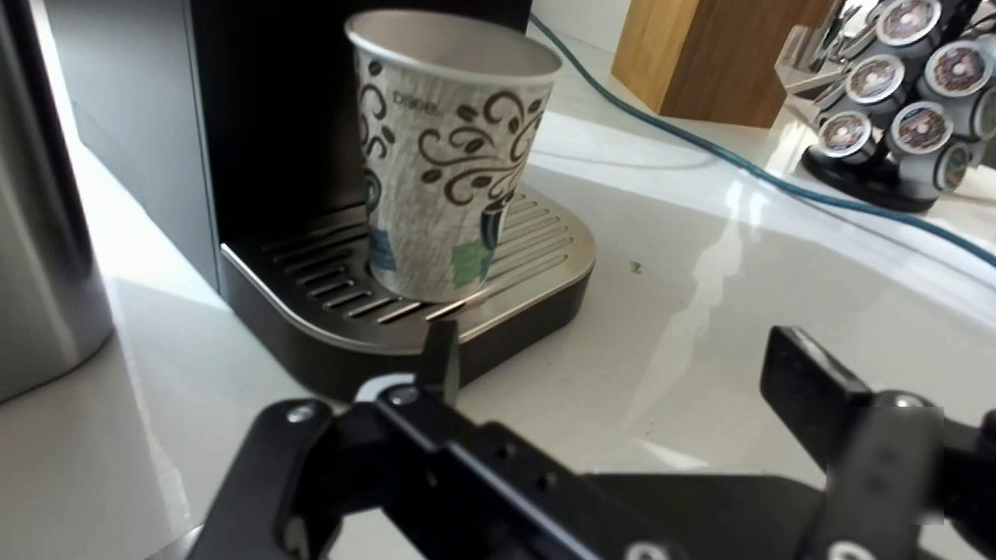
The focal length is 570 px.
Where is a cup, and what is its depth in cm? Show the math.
Pixel: (452, 163)
Opposite edges: (365, 161), (533, 142)
Size in the image = √((533 − 365)² + (161 − 142)²) = 169 px
Actual size ≈ 7.0 cm
Depth = focal length × actual size / size in the image = 570 × 7.0 / 169 = 23.6 cm
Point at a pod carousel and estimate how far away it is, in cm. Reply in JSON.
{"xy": [875, 110], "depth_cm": 59.0}
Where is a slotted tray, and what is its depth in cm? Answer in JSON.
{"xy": [536, 288], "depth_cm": 30.1}
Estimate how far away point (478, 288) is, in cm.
28.5
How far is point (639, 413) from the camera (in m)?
0.297
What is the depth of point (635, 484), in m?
0.093
